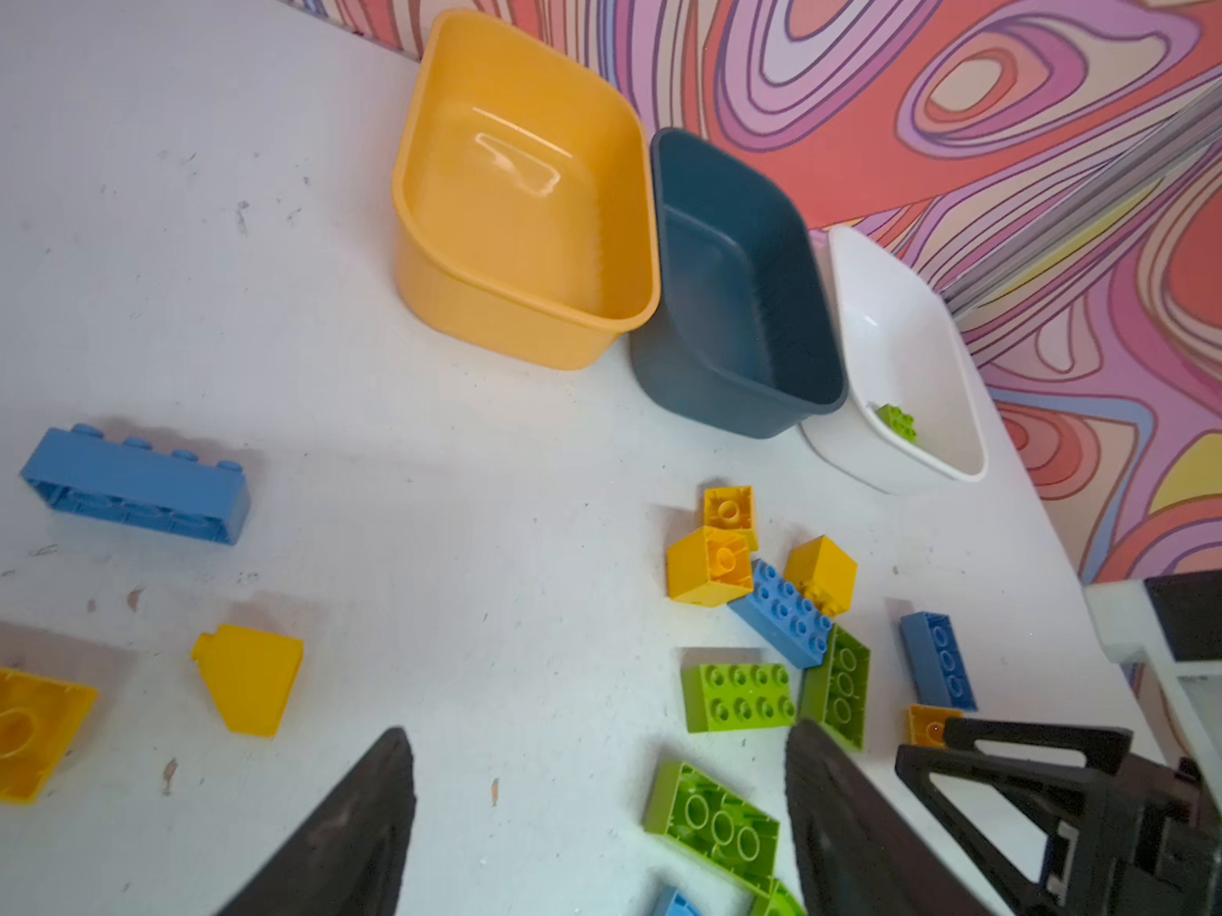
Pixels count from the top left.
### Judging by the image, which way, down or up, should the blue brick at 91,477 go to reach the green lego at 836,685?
down

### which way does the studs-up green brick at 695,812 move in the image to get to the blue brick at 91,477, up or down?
up

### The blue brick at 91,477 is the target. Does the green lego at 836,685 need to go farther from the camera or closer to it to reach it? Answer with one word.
closer

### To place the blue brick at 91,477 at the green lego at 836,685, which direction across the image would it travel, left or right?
right

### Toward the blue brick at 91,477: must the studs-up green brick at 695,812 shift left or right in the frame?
left

